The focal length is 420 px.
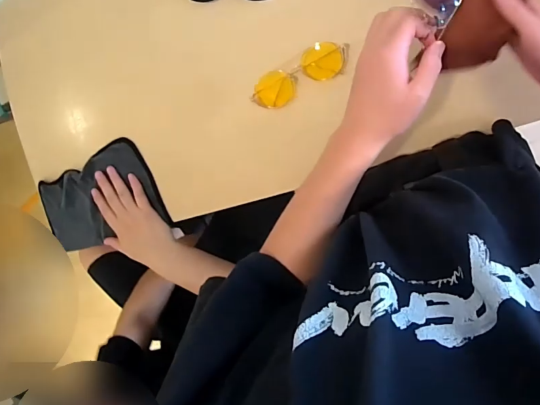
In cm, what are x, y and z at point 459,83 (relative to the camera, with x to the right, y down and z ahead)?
(24.8, -15.7, 49.7)

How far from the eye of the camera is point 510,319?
18.9 cm

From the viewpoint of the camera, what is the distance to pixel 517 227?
250mm

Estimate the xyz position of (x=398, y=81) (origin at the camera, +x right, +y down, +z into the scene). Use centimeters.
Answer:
(10.6, -10.2, 32.8)

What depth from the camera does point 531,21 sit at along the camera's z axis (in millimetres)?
270

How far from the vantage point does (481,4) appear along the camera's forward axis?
0.285 metres

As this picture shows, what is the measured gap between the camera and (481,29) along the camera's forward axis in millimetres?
305

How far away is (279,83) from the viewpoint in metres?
0.546

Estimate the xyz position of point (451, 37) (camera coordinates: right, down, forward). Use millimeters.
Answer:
(158, -147, 326)

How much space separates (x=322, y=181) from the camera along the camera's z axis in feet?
1.237

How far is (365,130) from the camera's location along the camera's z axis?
348 mm

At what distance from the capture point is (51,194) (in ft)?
2.274
